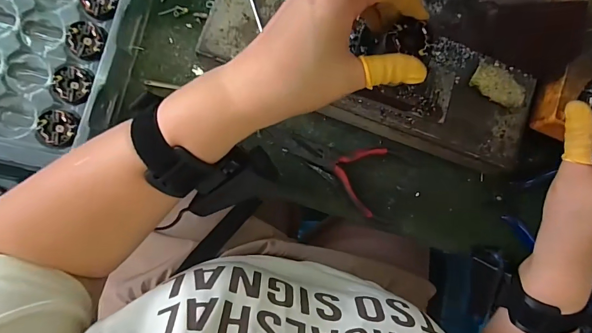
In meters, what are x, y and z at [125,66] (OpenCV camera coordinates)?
(-0.151, -0.089, 0.358)

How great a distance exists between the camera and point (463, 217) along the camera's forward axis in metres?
0.367

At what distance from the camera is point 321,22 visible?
21.7cm

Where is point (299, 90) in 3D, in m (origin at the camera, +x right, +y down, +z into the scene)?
(0.003, -0.045, 0.228)

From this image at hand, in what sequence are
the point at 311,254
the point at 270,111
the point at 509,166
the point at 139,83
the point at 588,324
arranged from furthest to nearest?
the point at 588,324, the point at 311,254, the point at 139,83, the point at 509,166, the point at 270,111

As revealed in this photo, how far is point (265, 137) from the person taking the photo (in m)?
0.366

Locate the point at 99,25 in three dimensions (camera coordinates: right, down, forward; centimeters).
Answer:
(-17.1, -12.4, 35.6)

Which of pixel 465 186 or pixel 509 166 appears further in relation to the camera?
pixel 465 186

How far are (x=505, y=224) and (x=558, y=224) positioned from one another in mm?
76

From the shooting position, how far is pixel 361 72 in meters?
0.236

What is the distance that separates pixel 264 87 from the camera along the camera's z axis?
0.735ft

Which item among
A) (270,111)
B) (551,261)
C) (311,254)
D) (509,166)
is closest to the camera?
(270,111)

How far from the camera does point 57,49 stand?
0.355 metres

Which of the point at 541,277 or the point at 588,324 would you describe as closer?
the point at 541,277

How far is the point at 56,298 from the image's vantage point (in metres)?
0.244

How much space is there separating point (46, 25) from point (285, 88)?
0.262 meters

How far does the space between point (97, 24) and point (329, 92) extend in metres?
0.241

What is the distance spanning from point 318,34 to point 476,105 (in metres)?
0.191

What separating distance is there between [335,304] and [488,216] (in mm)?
188

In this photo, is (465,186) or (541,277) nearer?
(541,277)

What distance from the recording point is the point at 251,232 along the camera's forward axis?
20.16 inches

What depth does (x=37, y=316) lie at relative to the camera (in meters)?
0.225

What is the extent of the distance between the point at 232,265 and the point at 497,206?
264 millimetres
